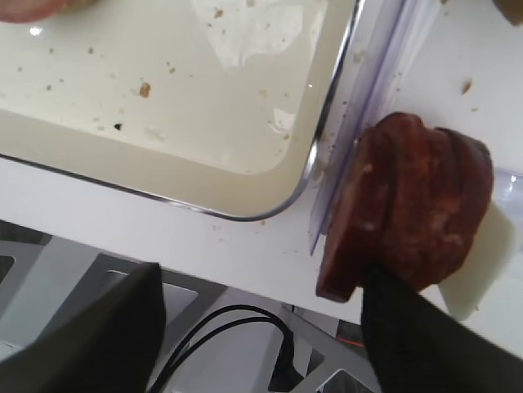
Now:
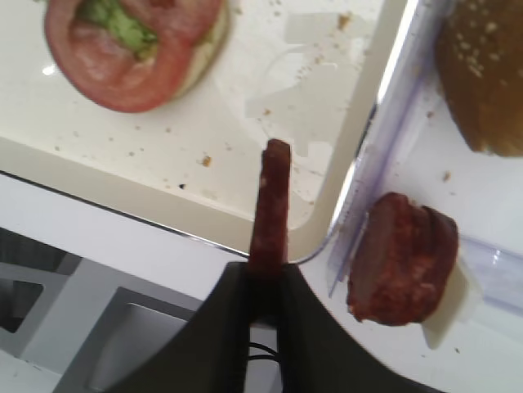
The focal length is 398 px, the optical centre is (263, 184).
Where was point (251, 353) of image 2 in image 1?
[243, 317]
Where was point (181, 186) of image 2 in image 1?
[117, 126]
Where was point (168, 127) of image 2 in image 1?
[90, 46]
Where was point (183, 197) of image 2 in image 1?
[121, 141]
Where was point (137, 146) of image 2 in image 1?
[55, 77]
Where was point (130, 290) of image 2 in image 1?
[111, 256]
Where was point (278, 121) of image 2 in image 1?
[233, 24]
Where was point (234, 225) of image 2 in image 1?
[191, 173]
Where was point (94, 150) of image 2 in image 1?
[0, 86]
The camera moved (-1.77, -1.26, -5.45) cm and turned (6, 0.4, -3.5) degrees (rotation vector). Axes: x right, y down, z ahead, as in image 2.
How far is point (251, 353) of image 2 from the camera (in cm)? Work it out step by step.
Match in image 1: (243, 317)
Lens distortion: small
With the camera's turn undone = (243, 317) rotated by (-6, -0.4, 3.5) degrees = (230, 364)
Disparity in x = 230 − 251 = -21 px
Pixels from centre = 230 − 263 = -33 px
Depth = (focal length × move right − pixels from centre × move ahead) ÷ disparity = (398 × (-1.77) − (-33) × (-5.45)) ÷ (-21) = (-704.46 − 179.85) ÷ (-21) = -884.31 ÷ (-21) = 42.1 cm
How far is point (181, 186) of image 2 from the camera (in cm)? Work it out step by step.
Match in image 1: (117, 126)
Lens distortion: small
With the camera's turn undone = (117, 126) rotated by (-6, -0.4, 3.5) degrees = (118, 159)
Disparity in x = 118 − 181 = -63 px
Pixels from centre = 118 − 263 = -145 px
Depth = (focal length × move right − pixels from centre × move ahead) ÷ disparity = (398 × (-1.77) − (-145) × (-5.45)) ÷ (-63) = (-704.46 − 790.25) ÷ (-63) = -1494.71 ÷ (-63) = 23.7 cm
